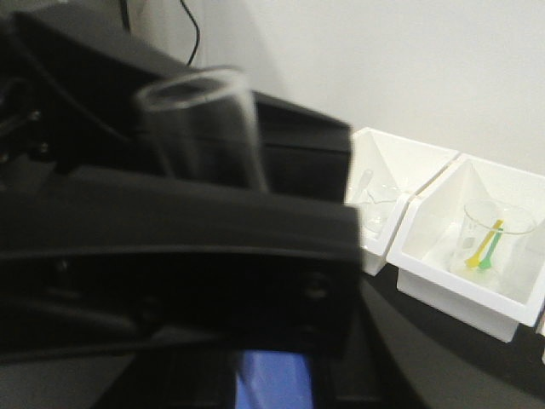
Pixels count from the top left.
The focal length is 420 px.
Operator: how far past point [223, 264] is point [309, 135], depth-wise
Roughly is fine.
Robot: 2 inches.
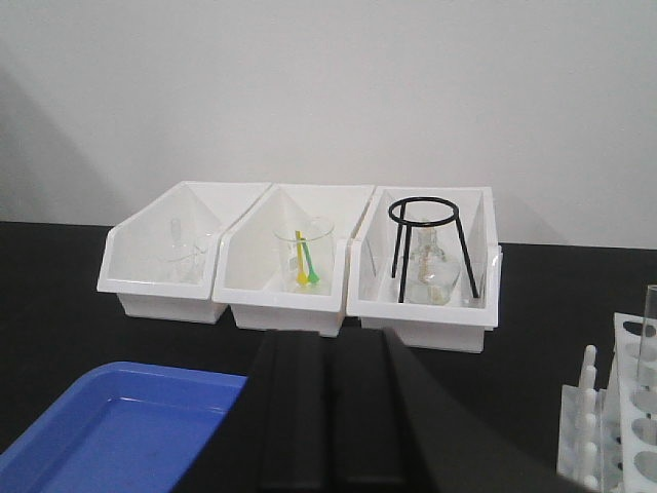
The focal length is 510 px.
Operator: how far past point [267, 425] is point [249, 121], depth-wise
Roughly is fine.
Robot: 28 inches.
